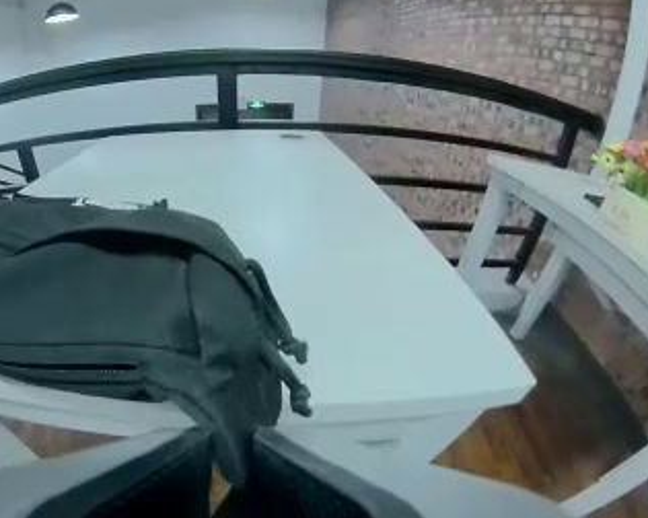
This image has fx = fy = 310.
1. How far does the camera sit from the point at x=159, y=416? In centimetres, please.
14.8 centimeters
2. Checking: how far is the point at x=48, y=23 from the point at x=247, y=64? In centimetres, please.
649.6 centimeters
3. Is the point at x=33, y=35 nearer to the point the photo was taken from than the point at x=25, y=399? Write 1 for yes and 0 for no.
0
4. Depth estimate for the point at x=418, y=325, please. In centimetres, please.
25.0 centimeters
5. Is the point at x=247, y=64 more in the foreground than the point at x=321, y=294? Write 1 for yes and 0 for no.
0
